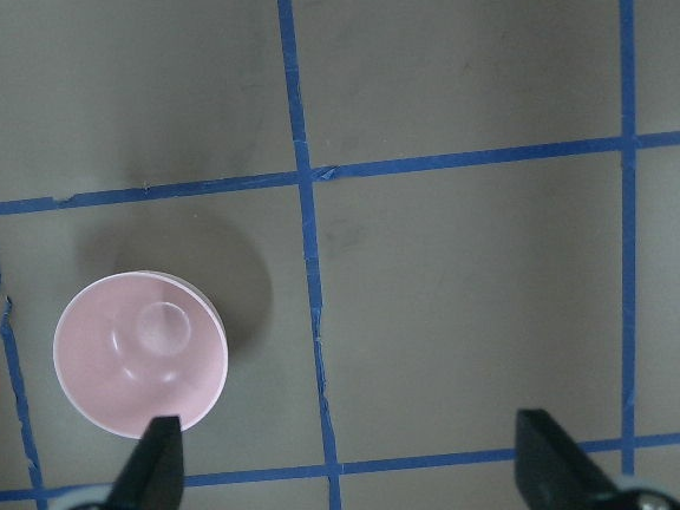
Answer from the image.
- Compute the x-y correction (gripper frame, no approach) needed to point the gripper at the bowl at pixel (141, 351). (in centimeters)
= 14.2 to the left, 6.6 down
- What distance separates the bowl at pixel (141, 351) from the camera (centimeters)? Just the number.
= 42.9
